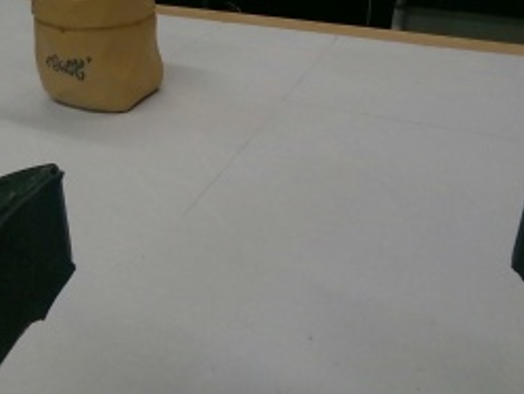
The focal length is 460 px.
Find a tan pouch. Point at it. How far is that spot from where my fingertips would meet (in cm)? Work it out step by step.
Where the fingertips would meet: at (288, 202), depth ~ 11.2 cm
Tan pouch: at (97, 40), depth ~ 27.8 cm
Forward = object depth - fingertip depth = 27.8 - 11.2 = 16.6 cm
Right of the fingertips ~ -10.4 cm
Down from the fingertips ~ -8.7 cm
Total distance = sqrt(forward**2 + right**2 + down**2) = sqrt(16.6**2 + (-10.4)**2 + (-8.7)**2) = 21.4 cm
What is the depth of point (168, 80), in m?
0.351
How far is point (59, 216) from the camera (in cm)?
8.4
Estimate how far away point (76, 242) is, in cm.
20.5
